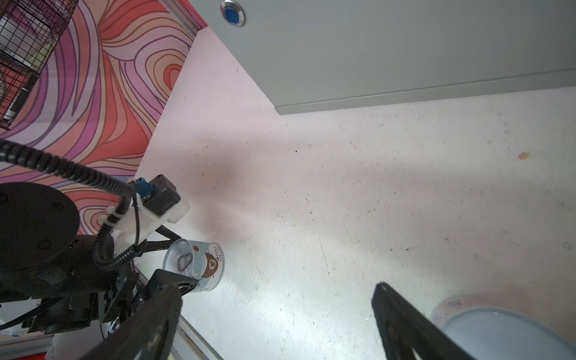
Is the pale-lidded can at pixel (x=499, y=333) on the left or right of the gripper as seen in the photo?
Right.

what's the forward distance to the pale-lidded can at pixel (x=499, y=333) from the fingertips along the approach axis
11 mm.

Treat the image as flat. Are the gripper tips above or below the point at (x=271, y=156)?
Below.

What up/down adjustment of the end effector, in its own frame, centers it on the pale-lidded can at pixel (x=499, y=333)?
Down 53 mm.

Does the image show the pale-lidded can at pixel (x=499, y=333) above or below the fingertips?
Below.

